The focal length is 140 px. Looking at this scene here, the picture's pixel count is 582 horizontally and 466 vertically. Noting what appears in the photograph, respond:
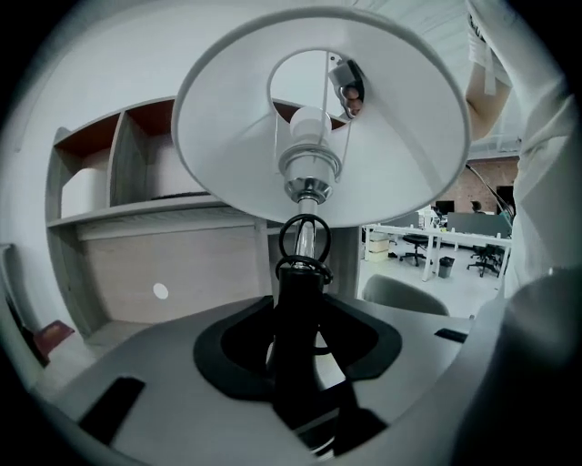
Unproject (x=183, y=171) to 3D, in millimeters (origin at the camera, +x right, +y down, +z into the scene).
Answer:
(-281, -154, 285)

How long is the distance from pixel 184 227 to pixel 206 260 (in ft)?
0.340

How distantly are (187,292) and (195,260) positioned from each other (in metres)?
0.095

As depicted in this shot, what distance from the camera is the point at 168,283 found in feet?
0.926

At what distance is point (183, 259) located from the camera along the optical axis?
0.299 metres

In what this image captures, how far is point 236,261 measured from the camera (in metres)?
0.352

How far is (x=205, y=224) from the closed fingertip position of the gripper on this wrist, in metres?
0.305

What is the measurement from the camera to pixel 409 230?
1609mm

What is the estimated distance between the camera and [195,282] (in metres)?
0.311

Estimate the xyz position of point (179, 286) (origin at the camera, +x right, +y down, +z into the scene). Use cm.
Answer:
(-30.2, 14.9, 29.4)

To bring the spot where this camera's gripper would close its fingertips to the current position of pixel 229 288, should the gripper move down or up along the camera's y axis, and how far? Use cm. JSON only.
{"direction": "down", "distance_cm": 10.6}

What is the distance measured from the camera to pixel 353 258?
397mm

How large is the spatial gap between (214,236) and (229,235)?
0.040 metres

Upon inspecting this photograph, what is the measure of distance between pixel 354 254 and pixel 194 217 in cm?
45.2

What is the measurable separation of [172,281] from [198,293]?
3.11 inches

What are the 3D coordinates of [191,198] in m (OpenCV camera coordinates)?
(-0.173, -0.055, 0.202)

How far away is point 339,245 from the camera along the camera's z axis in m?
0.441

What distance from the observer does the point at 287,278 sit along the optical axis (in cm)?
8.2

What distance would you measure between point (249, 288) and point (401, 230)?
7.203 feet

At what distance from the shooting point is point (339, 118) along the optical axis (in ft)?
0.980
